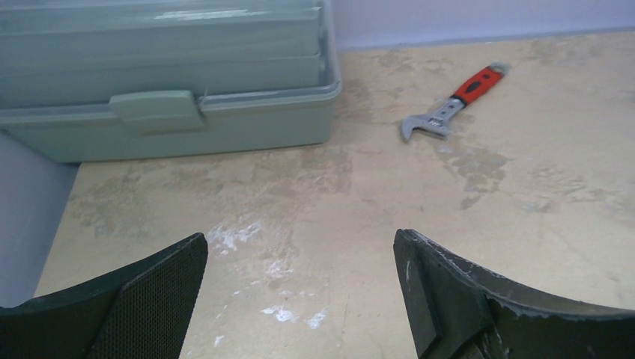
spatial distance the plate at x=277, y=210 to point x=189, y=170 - Not in the image
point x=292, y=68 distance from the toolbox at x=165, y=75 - 13.8 cm
